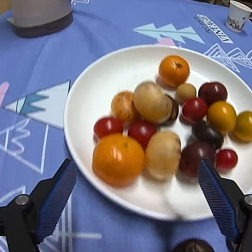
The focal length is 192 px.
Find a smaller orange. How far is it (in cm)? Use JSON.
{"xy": [173, 70], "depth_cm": 25.8}
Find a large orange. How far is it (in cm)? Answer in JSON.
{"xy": [118, 158], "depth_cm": 15.6}
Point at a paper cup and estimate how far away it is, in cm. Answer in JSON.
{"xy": [238, 16], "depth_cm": 45.0}
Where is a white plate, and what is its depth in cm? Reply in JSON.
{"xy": [87, 98], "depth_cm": 23.6}
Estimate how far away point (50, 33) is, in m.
0.39
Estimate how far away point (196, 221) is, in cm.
16.6
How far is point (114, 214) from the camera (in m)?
0.17
